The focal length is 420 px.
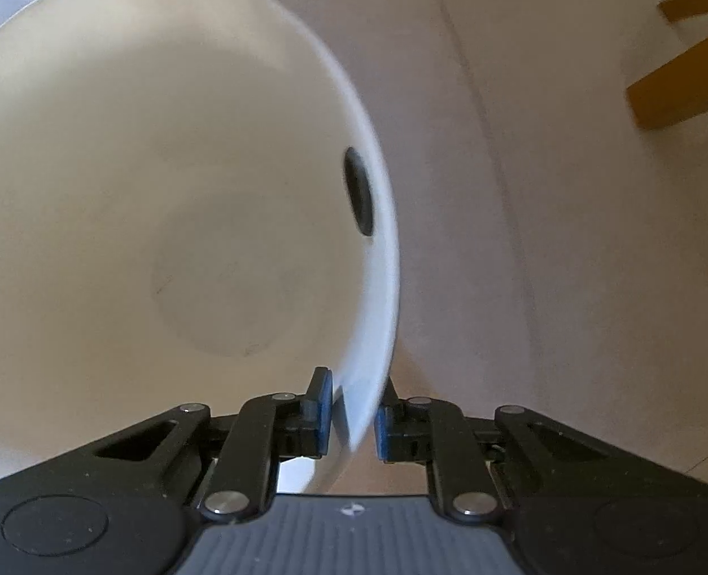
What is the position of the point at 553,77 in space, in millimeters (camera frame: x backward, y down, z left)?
(-373, -225, -210)

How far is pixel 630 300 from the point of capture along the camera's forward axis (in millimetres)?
372

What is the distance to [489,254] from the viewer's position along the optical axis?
36.6cm

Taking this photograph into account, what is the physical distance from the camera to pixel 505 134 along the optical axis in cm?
36.9

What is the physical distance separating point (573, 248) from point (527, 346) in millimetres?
108

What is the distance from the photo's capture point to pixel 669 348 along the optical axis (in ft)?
1.231

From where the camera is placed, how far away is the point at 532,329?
36.8 centimetres

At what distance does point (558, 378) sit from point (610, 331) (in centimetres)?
7.6

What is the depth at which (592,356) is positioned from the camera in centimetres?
36.9

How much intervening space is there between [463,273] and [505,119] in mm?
160

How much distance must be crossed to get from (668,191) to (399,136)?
32.3 cm

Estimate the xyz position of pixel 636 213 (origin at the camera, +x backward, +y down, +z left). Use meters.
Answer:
(-0.375, -0.081, -0.301)

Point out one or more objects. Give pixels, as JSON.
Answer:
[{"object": "white bin", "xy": [140, 179]}]

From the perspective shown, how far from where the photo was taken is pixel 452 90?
36.7cm

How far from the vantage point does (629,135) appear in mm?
376
